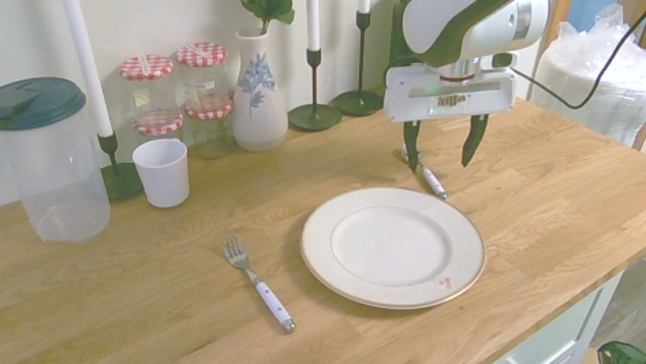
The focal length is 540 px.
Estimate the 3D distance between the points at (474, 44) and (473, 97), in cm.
19.6
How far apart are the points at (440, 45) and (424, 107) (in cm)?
20.0
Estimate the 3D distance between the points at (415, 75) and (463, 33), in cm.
18.5
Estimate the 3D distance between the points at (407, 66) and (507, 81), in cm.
15.1
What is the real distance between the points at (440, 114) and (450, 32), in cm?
23.5
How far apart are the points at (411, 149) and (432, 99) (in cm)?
9.1
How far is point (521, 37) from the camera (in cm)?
64.3
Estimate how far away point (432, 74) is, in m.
0.780
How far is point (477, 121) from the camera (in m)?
0.841
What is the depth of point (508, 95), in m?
0.812
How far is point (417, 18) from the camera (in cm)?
62.1
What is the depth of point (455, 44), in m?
0.608
